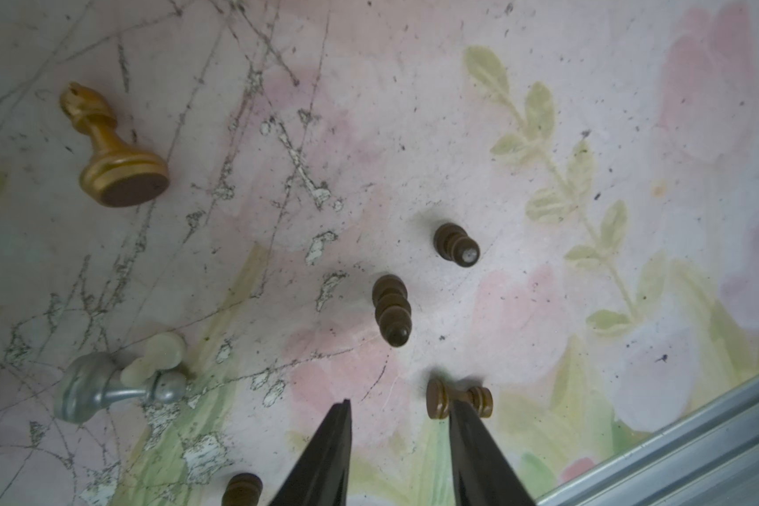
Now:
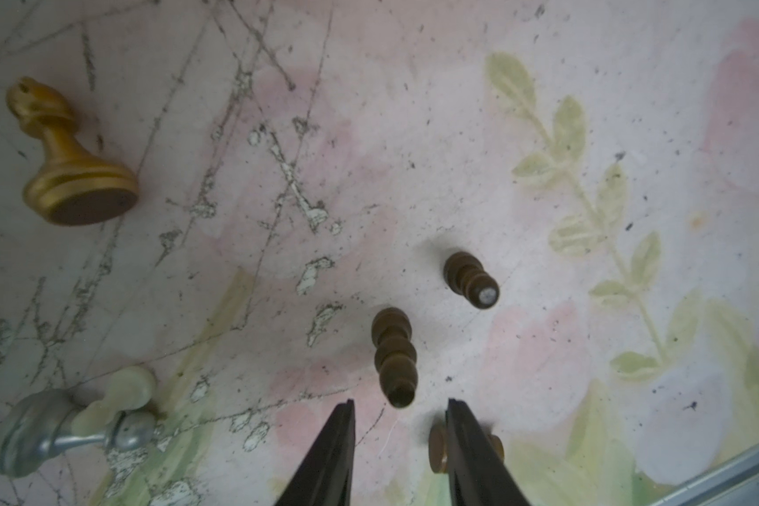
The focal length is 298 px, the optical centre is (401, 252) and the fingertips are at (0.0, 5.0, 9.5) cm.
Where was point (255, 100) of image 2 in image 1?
[265, 95]
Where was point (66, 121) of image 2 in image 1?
[108, 118]
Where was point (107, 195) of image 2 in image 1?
[146, 179]
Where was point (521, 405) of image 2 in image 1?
[508, 360]
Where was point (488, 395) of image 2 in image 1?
[477, 352]
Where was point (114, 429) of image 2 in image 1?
[153, 385]
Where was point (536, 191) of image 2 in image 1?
[512, 167]
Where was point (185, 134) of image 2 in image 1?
[207, 127]
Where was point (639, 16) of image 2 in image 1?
[596, 10]
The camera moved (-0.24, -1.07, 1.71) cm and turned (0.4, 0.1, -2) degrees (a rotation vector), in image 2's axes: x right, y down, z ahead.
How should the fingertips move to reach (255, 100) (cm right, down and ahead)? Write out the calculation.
In image 1: (265, 95)
Lens distortion: small
Without the rotation = (265, 95) rotated by (-0.4, -0.1, 2) degrees = (270, 93)
Disparity in x = 270 − 255 = 15 px
Pixels from centre = 270 − 401 = -131 px
Depth = (focal length × move right − pixels from centre × move ahead) ÷ disparity = (298 × (-0.24) − (-131) × 1.71) ÷ 15 = (-71.52 − (-224.01)) ÷ 15 = 152.49 ÷ 15 = 10.2 cm
Right of the camera ≈ -5.0 cm
Down from the camera ≈ -4.8 cm
From the fingertips = (right, down, depth) − fingertips = (-5.0, -4.8, 10.2) − (0.0, 5.0, 9.5) = (-5.0, -9.8, 0.7) cm
Is that point where the fingertips would close? no
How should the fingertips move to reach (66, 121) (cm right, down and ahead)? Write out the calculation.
In image 1: (108, 118)
Lens distortion: small
Without the rotation = (108, 118) rotated by (-0.4, -0.1, 2) degrees = (113, 110)
Disparity in x = 113 − 66 = 47 px
Pixels from centre = 113 − 401 = -288 px
Depth = (focal length × move right − pixels from centre × move ahead) ÷ disparity = (298 × (-0.24) − (-288) × 1.71) ÷ 47 = (-71.52 − (-492.48)) ÷ 47 = 420.96 ÷ 47 = 9.0 cm
Right of the camera ≈ -10.2 cm
Down from the camera ≈ -3.7 cm
From the fingertips = (right, down, depth) − fingertips = (-10.2, -3.7, 9.0) − (0.0, 5.0, 9.5) = (-10.2, -8.7, -0.5) cm
Is that point where the fingertips would close? no
